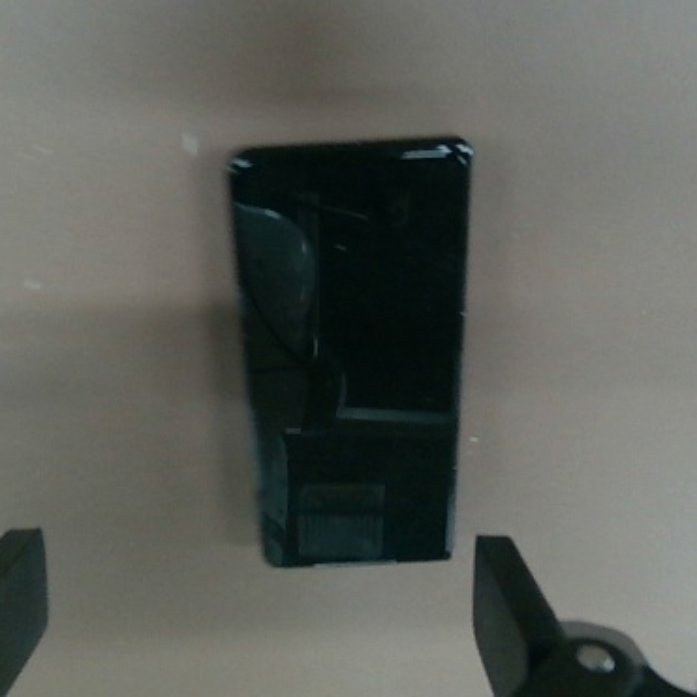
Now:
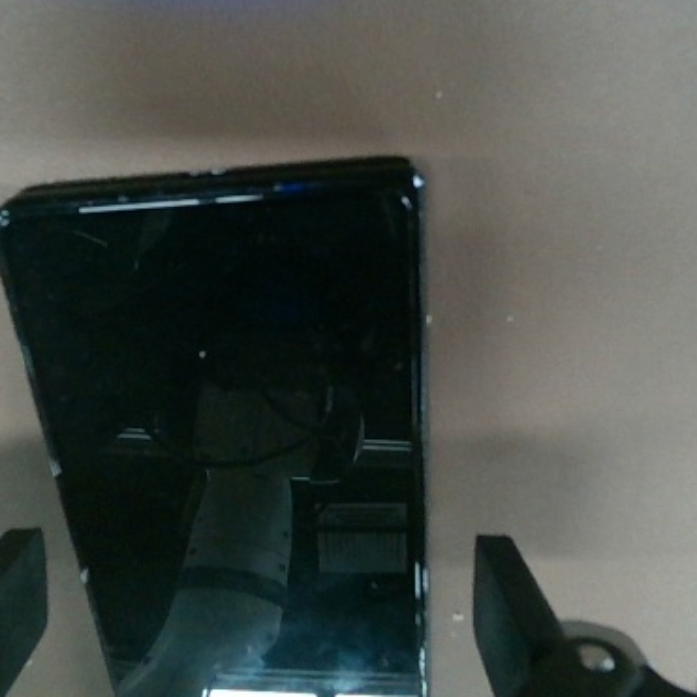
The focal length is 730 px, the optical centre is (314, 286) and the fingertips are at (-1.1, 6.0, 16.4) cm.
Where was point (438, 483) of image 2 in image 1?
[470, 356]
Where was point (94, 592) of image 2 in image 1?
[260, 422]
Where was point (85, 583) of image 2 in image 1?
[253, 418]
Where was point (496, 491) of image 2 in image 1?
[506, 363]
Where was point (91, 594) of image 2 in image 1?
[257, 426]
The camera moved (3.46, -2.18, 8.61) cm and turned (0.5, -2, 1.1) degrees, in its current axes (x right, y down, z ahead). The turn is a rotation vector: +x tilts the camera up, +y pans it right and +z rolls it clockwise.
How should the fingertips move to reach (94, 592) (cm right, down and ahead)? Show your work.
Same point in image 1: (260, 422)
Lens distortion: small
Corrected for the turn = (260, 422) rotated by (-0.5, 2, -1.1) degrees = (288, 429)
Parallax in x = 288 - 94 = 194 px
Pixels from centre = 288 - 314 = -26 px
Depth = (focal length * move right - pixels from centre * move ahead) / parallax = (730 * 3.46 - (-26) * 8.61) / 194 = (2525.8 - (-223.86)) / 194 = 2749.66 / 194 = 14.2 cm
Right of the camera = (x - centre x) * depth / focal length = (94 - 314) * 14.2 / 730 = -4.3 cm
Down from the camera = (y - centre y) * depth / focal length = (592 - 286) * 14.2 / 730 = 6.0 cm
From the fingertips = (right, down, depth) - fingertips = (-4.3, 6.0, 14.2) - (-1.1, 6.0, 16.4) = (-3.2, 0.0, -2.2) cm
Between the fingers? maybe
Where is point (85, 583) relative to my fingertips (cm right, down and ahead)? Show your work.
Same point in image 1: (253, 418)
Lens distortion: small
Corrected for the turn = (253, 418) rotated by (-0.5, 2, -1.1) degrees = (281, 425)
Parallax in x = 281 - 85 = 196 px
Pixels from centre = 281 - 314 = -33 px
Depth = (focal length * move right - pixels from centre * move ahead) / parallax = (730 * 3.46 - (-33) * 8.61) / 196 = (2525.8 - (-284.13)) / 196 = 2809.93 / 196 = 14.3 cm
Right of the camera = (x - centre x) * depth / focal length = (85 - 314) * 14.3 / 730 = -4.5 cm
Down from the camera = (y - centre y) * depth / focal length = (583 - 286) * 14.3 / 730 = 5.8 cm
From the fingertips = (right, down, depth) - fingertips = (-4.5, 5.8, 14.3) - (-1.1, 6.0, 16.4) = (-3.4, -0.2, -2.1) cm
Between the fingers? maybe
